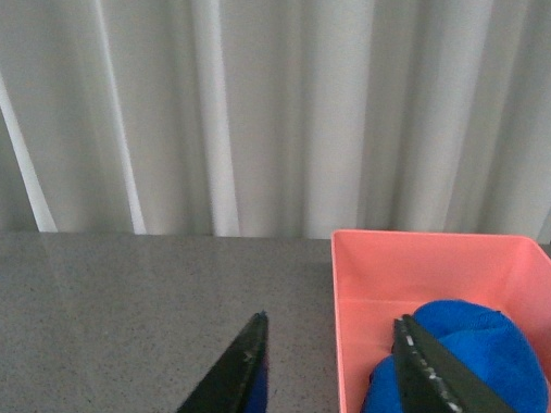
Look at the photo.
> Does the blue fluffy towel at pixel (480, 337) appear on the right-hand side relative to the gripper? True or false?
true
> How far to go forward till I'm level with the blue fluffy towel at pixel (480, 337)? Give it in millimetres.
About 211 mm.
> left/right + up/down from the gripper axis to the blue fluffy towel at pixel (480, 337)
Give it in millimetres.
165 mm right, 208 mm down.
